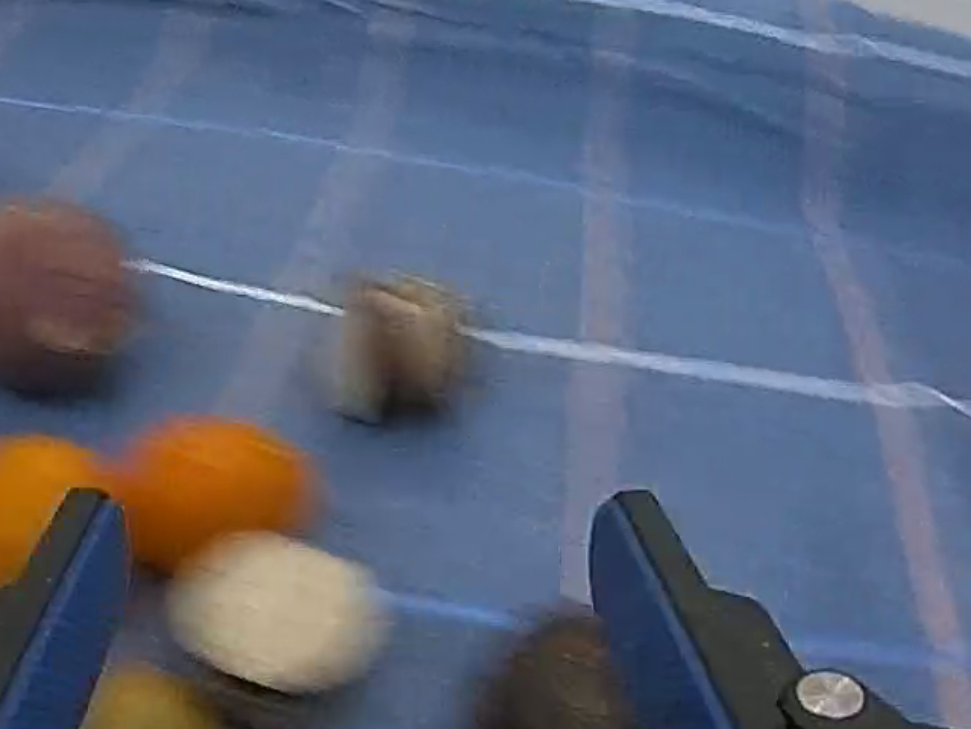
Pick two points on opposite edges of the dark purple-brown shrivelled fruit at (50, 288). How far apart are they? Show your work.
Real size ~ 4.7 cm
Edges: (8, 388), (84, 210)
Size in the image = sqrt((84 - 8)**2 + (388 - 210)**2) = 194 px
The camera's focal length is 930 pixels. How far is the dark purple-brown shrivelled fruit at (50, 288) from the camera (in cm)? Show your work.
Distance from the camera = focal length * real size / size in the image = 930 * 4.7 / 194 = 22.5 cm
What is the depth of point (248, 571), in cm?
16.0
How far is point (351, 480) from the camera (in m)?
0.21
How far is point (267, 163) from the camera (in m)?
0.33
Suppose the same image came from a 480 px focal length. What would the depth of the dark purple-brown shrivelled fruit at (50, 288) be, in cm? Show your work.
Distance from the camera = focal length * real size / size in the image = 480 * 4.7 / 194 = 11.6 cm
